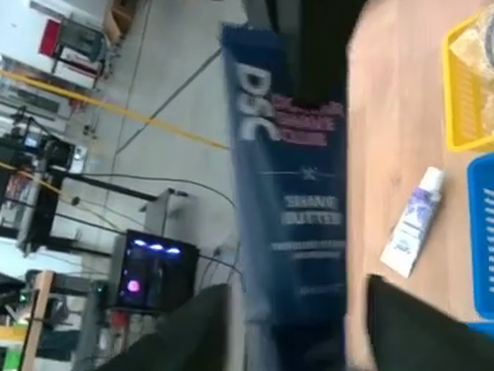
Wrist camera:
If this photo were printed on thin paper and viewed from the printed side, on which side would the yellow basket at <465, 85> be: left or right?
Right
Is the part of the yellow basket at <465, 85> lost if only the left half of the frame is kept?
Yes
